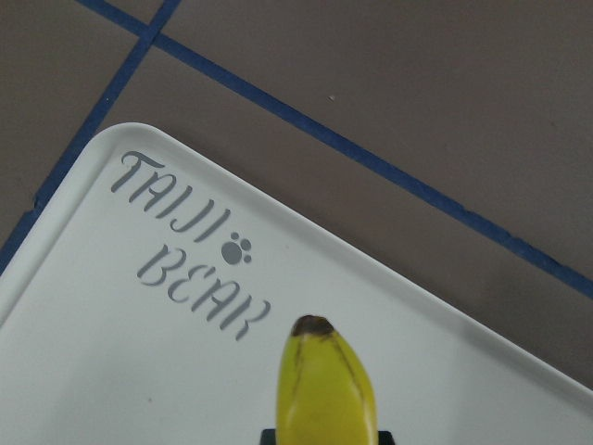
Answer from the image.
Operator: Please verify whether the lens is less than 0.37 m from point (49, 228). (yes/no)
Robot: Yes
Operator: So how far away from us is point (463, 143) in this picture?
Robot: 0.278 m
Operator: How far apart are point (23, 417) and point (31, 290) in real space, point to point?
Robot: 0.076 m
Operator: Please estimate how far point (49, 228) lies from point (50, 198).
Robot: 0.021 m
